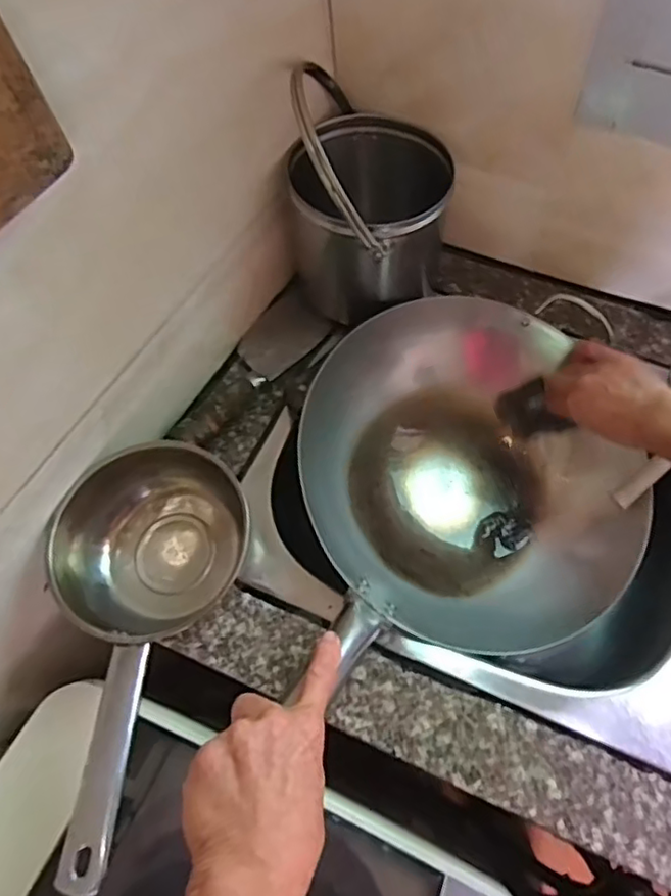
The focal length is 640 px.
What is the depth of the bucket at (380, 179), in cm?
60.2
